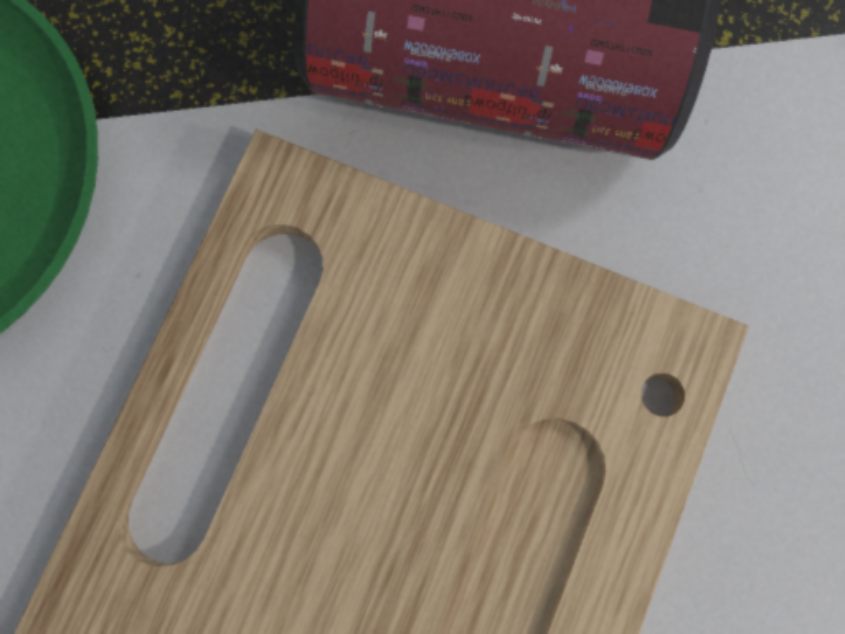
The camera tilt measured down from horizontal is 79°.
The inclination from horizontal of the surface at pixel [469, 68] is 55°.
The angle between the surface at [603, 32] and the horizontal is 25°.
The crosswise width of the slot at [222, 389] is 0.03 meters.
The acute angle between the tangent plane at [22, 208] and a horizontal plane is 0°.
